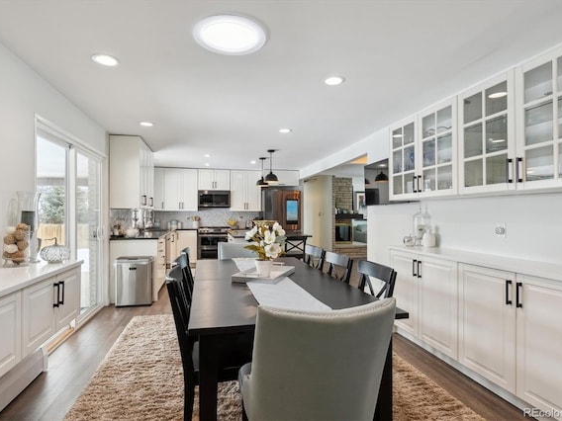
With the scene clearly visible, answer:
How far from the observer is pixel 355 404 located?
3.70 feet

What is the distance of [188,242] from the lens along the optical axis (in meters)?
7.10

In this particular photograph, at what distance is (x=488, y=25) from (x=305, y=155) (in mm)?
4231

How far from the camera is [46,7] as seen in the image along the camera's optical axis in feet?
5.40

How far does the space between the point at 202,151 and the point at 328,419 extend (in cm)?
507

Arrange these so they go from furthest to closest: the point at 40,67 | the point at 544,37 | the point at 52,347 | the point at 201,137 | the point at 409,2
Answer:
1. the point at 201,137
2. the point at 52,347
3. the point at 40,67
4. the point at 544,37
5. the point at 409,2

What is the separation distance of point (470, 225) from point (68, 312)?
3.50 meters

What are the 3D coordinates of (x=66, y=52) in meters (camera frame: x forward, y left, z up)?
(2.13, 1.49, 1.10)

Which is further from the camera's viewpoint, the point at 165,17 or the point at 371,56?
the point at 371,56

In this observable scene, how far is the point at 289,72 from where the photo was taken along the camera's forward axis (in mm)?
2460

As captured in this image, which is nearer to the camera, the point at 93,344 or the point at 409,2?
the point at 409,2

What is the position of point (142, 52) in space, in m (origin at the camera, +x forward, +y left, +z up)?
(2.13, 0.95, 1.09)

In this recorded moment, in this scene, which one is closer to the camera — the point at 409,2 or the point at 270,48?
the point at 409,2

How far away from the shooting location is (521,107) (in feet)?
7.23

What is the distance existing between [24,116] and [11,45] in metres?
0.50

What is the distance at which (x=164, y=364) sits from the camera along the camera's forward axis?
2.62 m

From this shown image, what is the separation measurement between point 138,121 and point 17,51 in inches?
63.8

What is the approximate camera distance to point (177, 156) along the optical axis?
6.07 metres

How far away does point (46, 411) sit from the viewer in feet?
6.50

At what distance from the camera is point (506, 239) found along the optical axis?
8.68 ft

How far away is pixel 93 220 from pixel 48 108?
173 centimetres

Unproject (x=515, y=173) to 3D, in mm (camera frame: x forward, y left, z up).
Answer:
(2233, -1626, 258)

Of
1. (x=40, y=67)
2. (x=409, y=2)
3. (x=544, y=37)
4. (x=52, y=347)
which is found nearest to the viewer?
(x=409, y=2)
